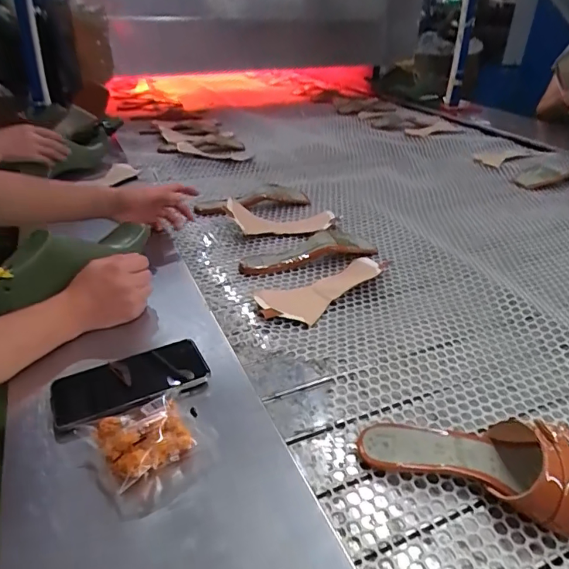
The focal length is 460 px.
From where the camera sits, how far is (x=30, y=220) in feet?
2.524

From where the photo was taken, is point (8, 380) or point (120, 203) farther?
point (120, 203)

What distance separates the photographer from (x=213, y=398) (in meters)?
0.523

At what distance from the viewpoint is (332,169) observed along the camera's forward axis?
4.157 feet

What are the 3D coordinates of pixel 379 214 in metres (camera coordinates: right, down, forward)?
(0.201, -0.149, 0.990)

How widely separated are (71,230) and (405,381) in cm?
58.7

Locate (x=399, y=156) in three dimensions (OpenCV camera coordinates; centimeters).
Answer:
(34.2, -38.2, 138.3)

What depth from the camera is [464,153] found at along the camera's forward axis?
4.425 ft

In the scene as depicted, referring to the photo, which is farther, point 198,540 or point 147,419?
point 147,419

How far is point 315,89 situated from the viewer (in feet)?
7.685

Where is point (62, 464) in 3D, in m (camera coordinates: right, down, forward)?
(-0.205, 0.167, 0.431)

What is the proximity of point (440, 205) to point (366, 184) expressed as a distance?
210 millimetres

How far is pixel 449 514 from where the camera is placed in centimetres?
42.0

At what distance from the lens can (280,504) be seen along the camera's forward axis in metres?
0.398

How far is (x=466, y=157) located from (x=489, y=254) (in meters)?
0.609

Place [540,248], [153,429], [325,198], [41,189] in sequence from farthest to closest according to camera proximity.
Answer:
[325,198] → [540,248] → [41,189] → [153,429]

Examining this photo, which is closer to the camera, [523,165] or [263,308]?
[263,308]

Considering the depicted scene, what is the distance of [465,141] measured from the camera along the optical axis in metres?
1.438

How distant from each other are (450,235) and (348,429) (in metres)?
0.544

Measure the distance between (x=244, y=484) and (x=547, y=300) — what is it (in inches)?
21.24

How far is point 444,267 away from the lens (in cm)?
79.7

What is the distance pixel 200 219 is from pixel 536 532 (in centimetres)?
78.8

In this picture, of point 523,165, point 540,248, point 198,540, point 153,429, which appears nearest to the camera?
point 198,540
